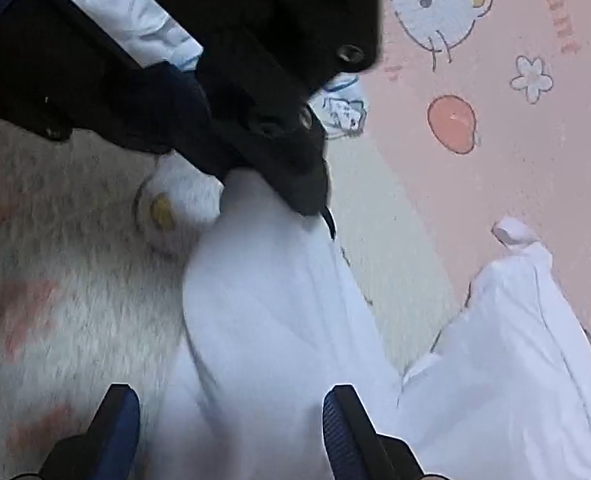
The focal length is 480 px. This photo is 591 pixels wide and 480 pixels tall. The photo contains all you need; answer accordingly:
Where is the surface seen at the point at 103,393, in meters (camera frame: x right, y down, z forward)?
(-0.045, 0.036, 0.101)

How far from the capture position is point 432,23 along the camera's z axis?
448 mm

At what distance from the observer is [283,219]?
0.410 feet

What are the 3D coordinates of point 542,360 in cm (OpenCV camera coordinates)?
(21.4, 9.9, 35.9)

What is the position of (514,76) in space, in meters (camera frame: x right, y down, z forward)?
(0.239, -0.176, 0.452)

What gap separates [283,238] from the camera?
0.414ft

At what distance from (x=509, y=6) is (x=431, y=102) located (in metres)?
0.162

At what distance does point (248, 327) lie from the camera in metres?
0.126

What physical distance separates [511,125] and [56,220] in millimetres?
462

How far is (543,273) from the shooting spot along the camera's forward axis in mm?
399

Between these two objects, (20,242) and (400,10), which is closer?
(20,242)

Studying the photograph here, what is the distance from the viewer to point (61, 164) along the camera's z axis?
0.397 ft

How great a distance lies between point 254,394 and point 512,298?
308mm

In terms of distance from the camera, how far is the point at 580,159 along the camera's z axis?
0.438 meters

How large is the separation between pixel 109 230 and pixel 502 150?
1.417ft

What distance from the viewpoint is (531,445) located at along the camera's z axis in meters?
0.284

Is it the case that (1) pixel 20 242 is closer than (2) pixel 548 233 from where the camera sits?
Yes

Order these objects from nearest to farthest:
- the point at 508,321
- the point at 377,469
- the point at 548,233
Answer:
the point at 377,469, the point at 508,321, the point at 548,233

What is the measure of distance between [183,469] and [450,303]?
0.213m

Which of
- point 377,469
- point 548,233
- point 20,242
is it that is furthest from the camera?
point 548,233

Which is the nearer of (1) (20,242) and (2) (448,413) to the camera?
(1) (20,242)

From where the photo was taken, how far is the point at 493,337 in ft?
0.961

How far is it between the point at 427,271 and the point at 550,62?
1.133 feet
